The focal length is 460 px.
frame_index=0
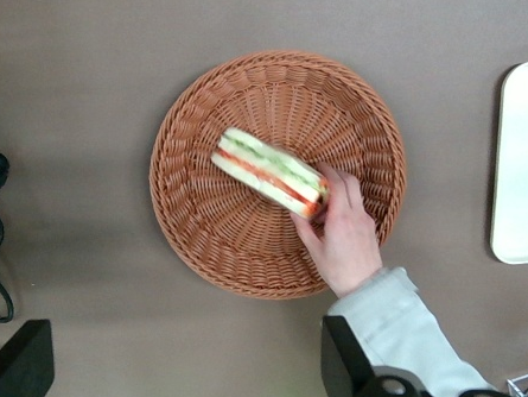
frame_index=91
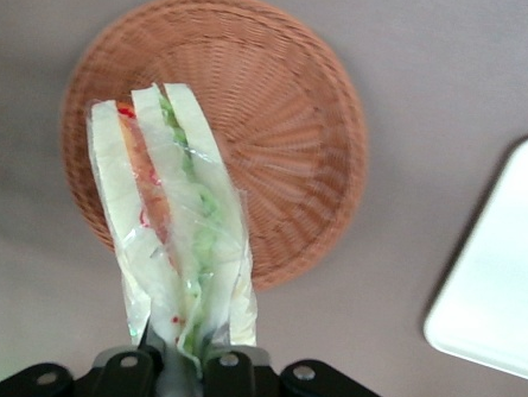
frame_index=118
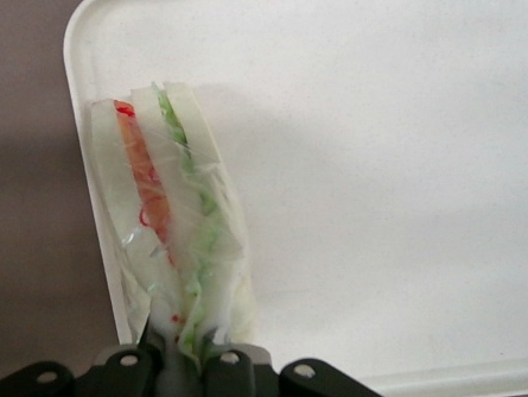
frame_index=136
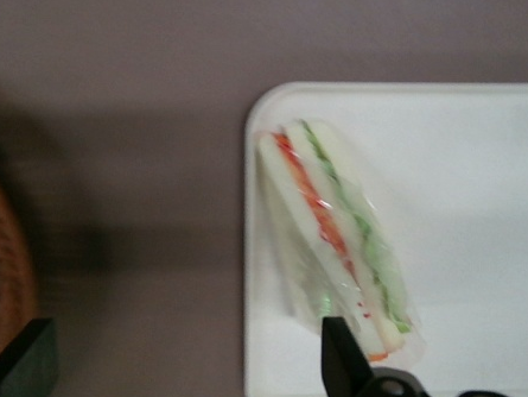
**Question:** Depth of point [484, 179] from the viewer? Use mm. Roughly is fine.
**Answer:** 328

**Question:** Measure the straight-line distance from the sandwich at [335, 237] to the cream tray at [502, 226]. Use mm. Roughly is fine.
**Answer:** 128

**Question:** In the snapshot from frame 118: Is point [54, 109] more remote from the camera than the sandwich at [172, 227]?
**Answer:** yes

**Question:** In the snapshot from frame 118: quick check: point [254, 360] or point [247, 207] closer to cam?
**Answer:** point [254, 360]

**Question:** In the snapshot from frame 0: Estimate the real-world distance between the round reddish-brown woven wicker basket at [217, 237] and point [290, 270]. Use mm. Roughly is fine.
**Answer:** 101

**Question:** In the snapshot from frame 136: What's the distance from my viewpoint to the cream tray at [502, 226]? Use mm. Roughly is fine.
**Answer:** 342

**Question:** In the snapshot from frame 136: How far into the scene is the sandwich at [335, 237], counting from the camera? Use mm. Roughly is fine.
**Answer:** 315

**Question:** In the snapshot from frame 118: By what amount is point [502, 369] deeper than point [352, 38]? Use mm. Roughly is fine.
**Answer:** 76

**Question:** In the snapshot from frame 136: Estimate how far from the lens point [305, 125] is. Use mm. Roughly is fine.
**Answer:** 306

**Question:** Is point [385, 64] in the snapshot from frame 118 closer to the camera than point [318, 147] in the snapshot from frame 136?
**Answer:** yes

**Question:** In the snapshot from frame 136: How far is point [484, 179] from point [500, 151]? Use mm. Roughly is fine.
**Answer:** 21

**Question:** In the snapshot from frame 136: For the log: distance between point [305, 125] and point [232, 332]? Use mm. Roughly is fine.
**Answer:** 168

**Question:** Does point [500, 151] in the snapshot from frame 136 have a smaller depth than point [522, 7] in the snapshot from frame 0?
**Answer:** yes

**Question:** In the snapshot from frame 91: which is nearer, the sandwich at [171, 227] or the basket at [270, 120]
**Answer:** sandwich

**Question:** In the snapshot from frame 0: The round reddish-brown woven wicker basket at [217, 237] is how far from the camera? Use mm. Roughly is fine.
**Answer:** 586

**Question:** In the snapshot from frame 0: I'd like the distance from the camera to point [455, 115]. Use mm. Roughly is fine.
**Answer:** 577

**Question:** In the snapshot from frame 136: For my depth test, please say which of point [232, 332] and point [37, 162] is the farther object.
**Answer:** point [232, 332]

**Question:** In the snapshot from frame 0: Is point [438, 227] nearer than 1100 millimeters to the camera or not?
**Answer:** yes

